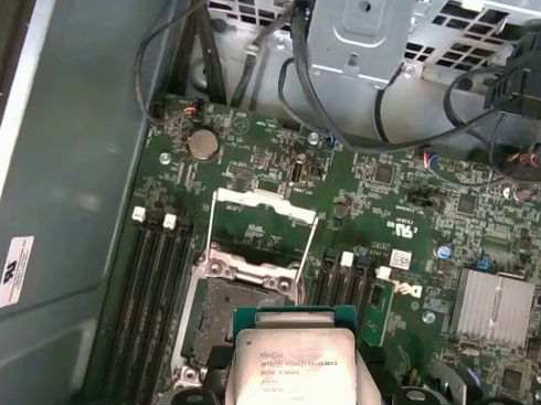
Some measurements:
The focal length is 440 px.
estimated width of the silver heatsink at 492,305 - 4.7 cm.
